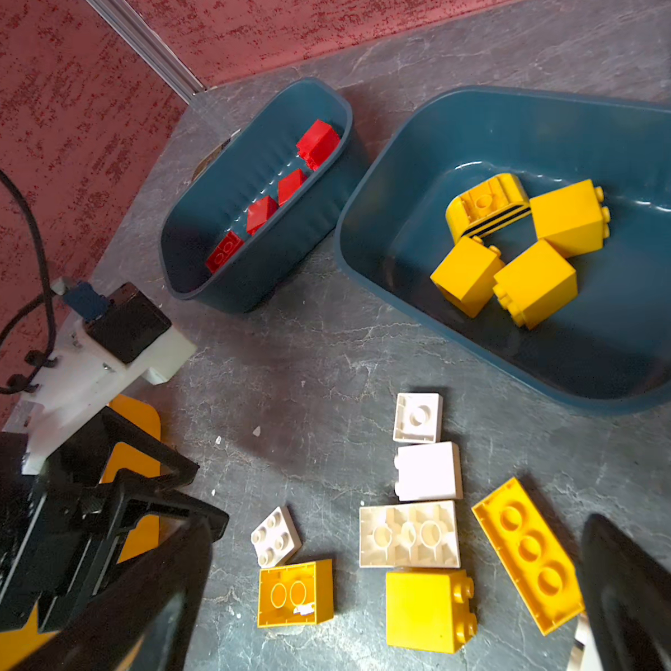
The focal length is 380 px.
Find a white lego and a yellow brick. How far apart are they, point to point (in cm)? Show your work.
White lego: pixel (411, 532), depth ≈ 22.7 cm
Yellow brick: pixel (534, 289), depth ≈ 23.4 cm
Offset across the image ≈ 15.8 cm
Depth offset = 23.4 − 22.7 = 0.7 cm
Distance = √(offset across the image² + depth offset²) = √(15.8² + 0.7²) = 15.8 cm
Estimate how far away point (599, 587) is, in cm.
8.2
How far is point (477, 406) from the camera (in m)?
0.26
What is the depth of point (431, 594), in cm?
20.1
